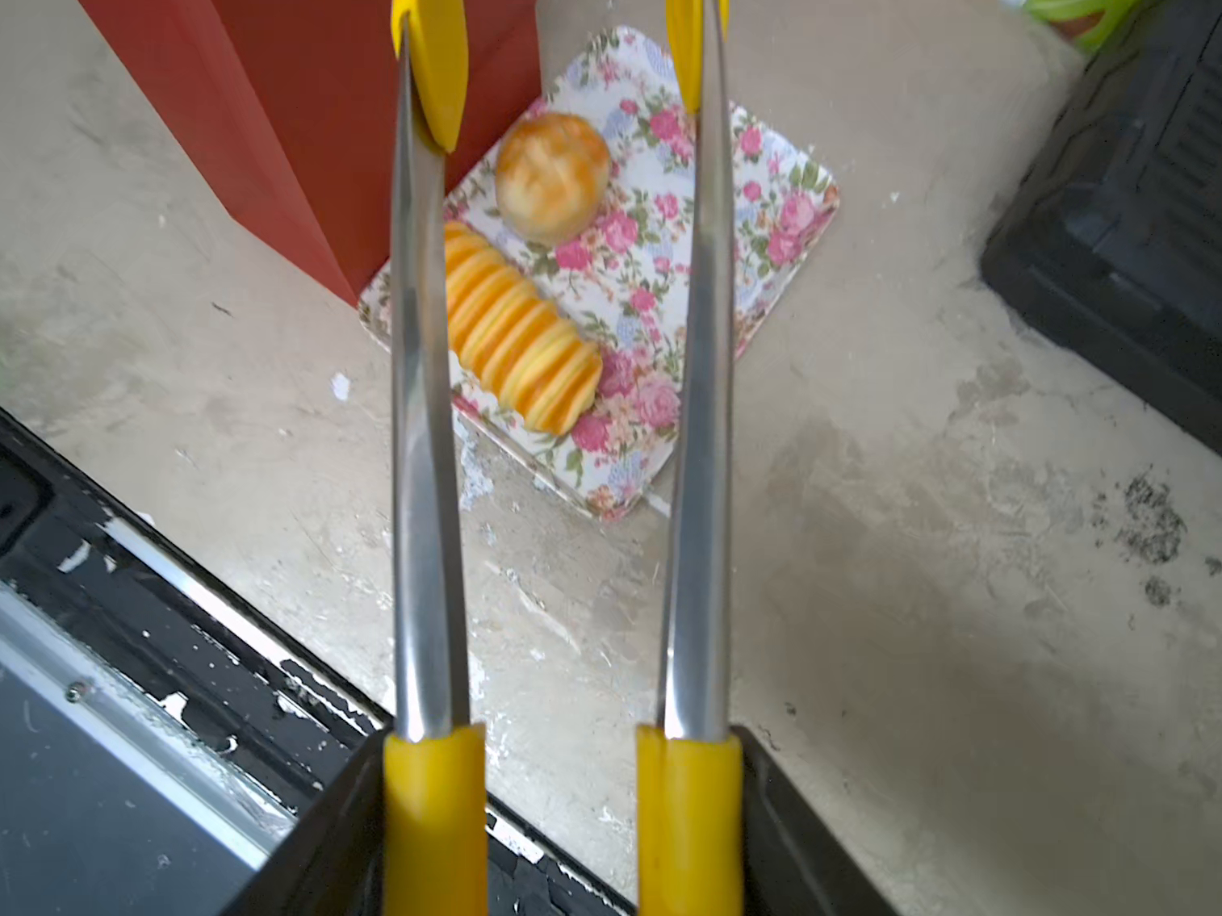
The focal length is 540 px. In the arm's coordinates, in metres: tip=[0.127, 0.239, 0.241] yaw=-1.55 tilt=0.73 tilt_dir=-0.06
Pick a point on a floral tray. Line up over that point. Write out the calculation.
Floral tray: pixel (614, 276)
Spot straight below the gripper: (528, 651)
Error right in the picture ≈ 0.055 m
Error up in the picture ≈ 0.229 m
Picture right, in the arm's axes = (cos(yaw), sin(yaw)) = (cos(-1.55), sin(-1.55)) = (0.021, -1.000)
Picture up, in the arm's axes = (-sin(yaw), cos(yaw)) = (1.000, 0.021)
Move = error right × picture right + error up × picture up = 0.055 × (0.021, -1.000) + 0.229 × (1.000, 0.021) = (0.230, -0.050) m
Goal = tip + move = (0.127, 0.239) + (0.230, -0.050) = (0.357, 0.189) m
Distance to move = √(0.230² + (-0.050)²) = 0.235 m
Lined up before the move (within 0.02 m)? 0.235 ≥ 0.02, so no
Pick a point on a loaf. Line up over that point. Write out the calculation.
Loaf: pixel (517, 343)
Spot straight below the gripper: (528, 651)
Error right in the picture ≈ -0.011 m
Error up in the picture ≈ 0.161 m
Picture right, in the arm's axes = (cos(yaw), sin(yaw)) = (cos(-1.55), sin(-1.55)) = (0.021, -1.000)
Picture up, in the arm's axes = (-sin(yaw), cos(yaw)) = (1.000, 0.021)
Move = error right × picture right + error up × picture up = -0.011 × (0.021, -1.000) + 0.161 × (1.000, 0.021) = (0.161, 0.014) m
Goal = tip + move = (0.127, 0.239) + (0.161, 0.014) = (0.288, 0.253) m
Distance to move = √(0.161² + 0.014²) = 0.162 m
Lined up before the move (within 0.02 m)? 0.162 ≥ 0.02, so no
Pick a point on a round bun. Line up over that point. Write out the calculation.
Round bun: pixel (554, 158)
Spot straight below the gripper: (528, 651)
Error right in the picture ≈ 0.010 m
Error up in the picture ≈ 0.275 m
Picture right, in the arm's axes = (cos(yaw), sin(yaw)) = (cos(-1.55), sin(-1.55)) = (0.021, -1.000)
Picture up, in the arm's axes = (-sin(yaw), cos(yaw)) = (1.000, 0.021)
Move = error right × picture right + error up × picture up = 0.010 × (0.021, -1.000) + 0.275 × (1.000, 0.021) = (0.275, -0.004) m
Goal = tip + move = (0.127, 0.239) + (0.275, -0.004) = (0.402, 0.235) m
Distance to move = √(0.275² + (-0.004)²) = 0.275 m
Lined up before the move (within 0.02 m)? 0.275 ≥ 0.02, so no
